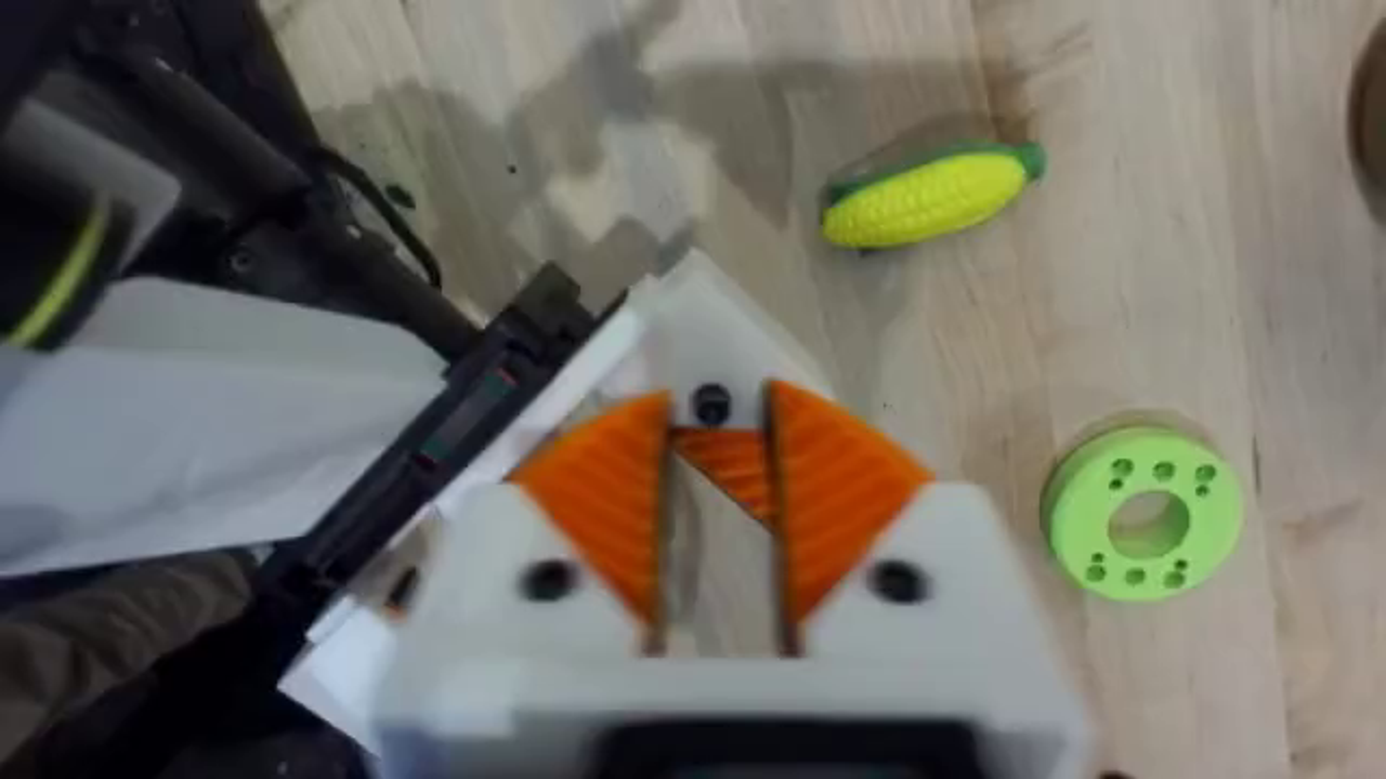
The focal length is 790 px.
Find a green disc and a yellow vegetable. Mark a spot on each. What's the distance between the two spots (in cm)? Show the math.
Green disc: pixel (1142, 496), depth ≈ 39.4 cm
Yellow vegetable: pixel (917, 204), depth ≈ 32.8 cm
Difference across the image ≈ 18.5 cm
Depth difference = 39.4 - 32.8 = 6.6 cm
Total distance = sqrt(difference across the image^2 + depth difference^2) = sqrt(18.5^2 + 6.6^2) = 19.6 cm
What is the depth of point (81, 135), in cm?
10.0
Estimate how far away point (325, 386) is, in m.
0.159
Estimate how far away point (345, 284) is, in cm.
19.5
